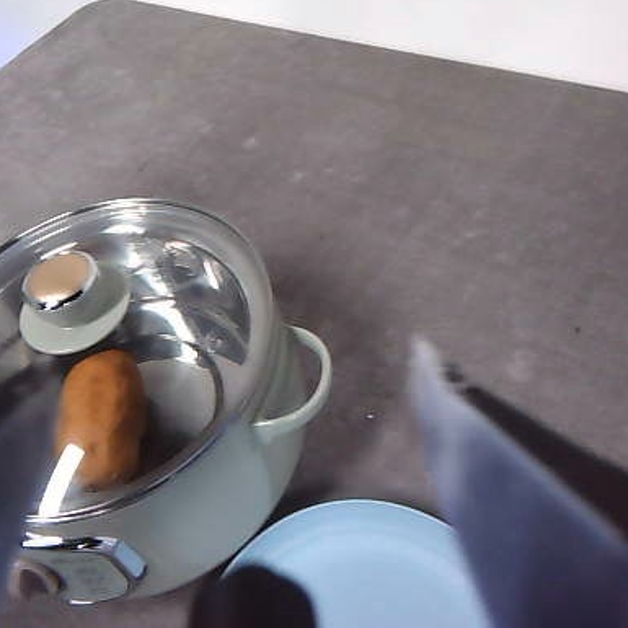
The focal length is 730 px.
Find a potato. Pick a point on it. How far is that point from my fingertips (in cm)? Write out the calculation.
Where the fingertips would meet: pixel (240, 376), depth ~ 13.4 cm
Potato: pixel (103, 420), depth ~ 46.4 cm
Ahead = object depth - fingertip depth = 46.4 - 13.4 = 33.0 cm
Right of the fingertips ~ -8.7 cm
Down from the fingertips ~ 9.1 cm
Straight-line distance = sqrt(ahead**2 + right**2 + down**2) = sqrt(33.0**2 + (-8.7)**2 + 9.1**2) = 35.3 cm
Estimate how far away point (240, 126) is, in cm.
80.5
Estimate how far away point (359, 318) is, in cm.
59.8
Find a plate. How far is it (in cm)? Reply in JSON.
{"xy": [371, 561], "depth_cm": 46.3}
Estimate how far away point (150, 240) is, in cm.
54.1
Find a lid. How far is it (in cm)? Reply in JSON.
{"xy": [150, 284], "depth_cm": 56.3}
